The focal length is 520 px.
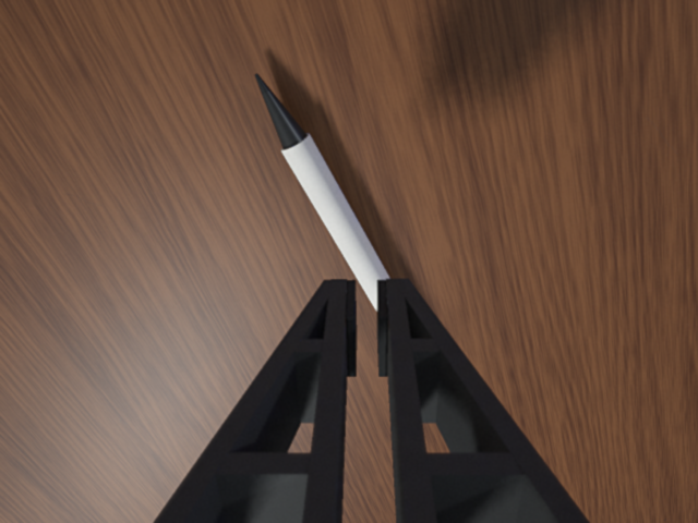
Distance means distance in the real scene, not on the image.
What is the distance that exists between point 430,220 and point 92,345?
11.7 centimetres

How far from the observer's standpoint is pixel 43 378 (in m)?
0.18

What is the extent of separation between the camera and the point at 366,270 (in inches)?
5.60

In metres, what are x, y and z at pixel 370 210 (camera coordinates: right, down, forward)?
(0.006, -0.014, 0.142)

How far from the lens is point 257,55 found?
4.82 inches

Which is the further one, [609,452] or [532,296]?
[609,452]

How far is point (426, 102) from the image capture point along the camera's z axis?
0.13 m

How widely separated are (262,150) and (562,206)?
0.08m

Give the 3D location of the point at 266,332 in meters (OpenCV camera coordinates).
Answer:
(-0.026, 0.023, 0.165)

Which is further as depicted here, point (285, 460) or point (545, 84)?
point (545, 84)

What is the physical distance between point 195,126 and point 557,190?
0.310 ft

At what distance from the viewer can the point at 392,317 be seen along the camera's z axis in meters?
0.10

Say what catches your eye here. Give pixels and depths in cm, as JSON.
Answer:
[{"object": "pen", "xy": [325, 194], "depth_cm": 13.1}]

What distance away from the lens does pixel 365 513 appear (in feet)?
0.69

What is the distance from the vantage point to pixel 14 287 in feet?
0.53

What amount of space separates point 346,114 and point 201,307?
75 mm

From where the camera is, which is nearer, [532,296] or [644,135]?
[644,135]

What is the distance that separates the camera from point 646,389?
0.17 meters
